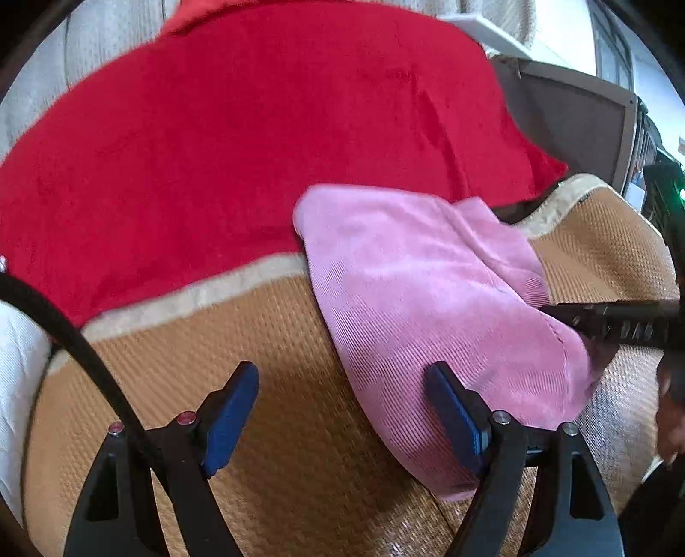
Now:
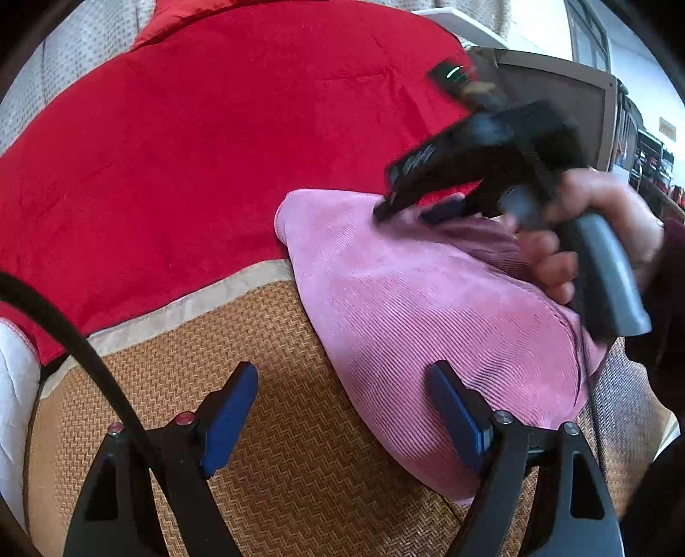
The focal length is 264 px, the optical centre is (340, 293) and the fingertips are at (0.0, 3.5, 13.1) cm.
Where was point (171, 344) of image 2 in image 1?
[183, 329]
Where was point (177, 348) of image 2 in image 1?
[189, 333]
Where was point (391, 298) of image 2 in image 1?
[398, 297]
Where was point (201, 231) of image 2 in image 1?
[218, 220]
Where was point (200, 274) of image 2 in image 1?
[214, 262]
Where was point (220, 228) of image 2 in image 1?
[237, 218]
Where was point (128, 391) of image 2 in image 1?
[140, 372]
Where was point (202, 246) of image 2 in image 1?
[218, 234]
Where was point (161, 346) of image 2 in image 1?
[174, 330]
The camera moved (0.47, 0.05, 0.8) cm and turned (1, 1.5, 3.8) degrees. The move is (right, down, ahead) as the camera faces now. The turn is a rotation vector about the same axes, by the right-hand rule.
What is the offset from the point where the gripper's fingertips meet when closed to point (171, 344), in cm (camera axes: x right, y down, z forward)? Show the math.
Same point in image 1: (183, 329)
Lens distortion: too large to triangulate
Estimated depth ≈ 24.0 cm
Right of the camera ≈ -18.5 cm
Down from the camera ≈ 5.6 cm
From the fingertips = (right, down, depth) - fingertips = (-18.5, 5.6, 24.0) - (0.0, 3.5, 13.1) = (-18.5, 2.1, 10.9) cm
Is that point where the fingertips would close? no
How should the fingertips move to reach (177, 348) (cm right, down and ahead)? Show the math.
Same point in image 1: (189, 333)
Lens distortion: too large to triangulate
Estimated depth ≈ 23.6 cm
Right of the camera ≈ -17.3 cm
Down from the camera ≈ 5.9 cm
From the fingertips = (right, down, depth) - fingertips = (-17.3, 5.9, 23.6) - (0.0, 3.5, 13.1) = (-17.3, 2.4, 10.5) cm
Is that point where the fingertips would close? no
